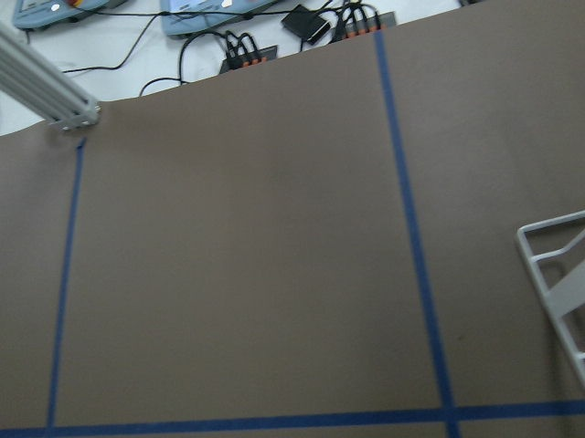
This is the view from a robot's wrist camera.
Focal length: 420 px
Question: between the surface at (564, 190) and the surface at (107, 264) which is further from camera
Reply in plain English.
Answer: I think the surface at (107, 264).

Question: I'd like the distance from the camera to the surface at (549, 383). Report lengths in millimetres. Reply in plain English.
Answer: Roughly 318 mm.

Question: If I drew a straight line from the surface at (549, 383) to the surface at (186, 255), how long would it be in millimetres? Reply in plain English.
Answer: roughly 348 mm

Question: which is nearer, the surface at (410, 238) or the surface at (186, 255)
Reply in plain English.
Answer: It looks like the surface at (410, 238) is nearer.

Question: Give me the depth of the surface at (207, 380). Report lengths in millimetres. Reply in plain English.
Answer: About 400 mm from the camera.

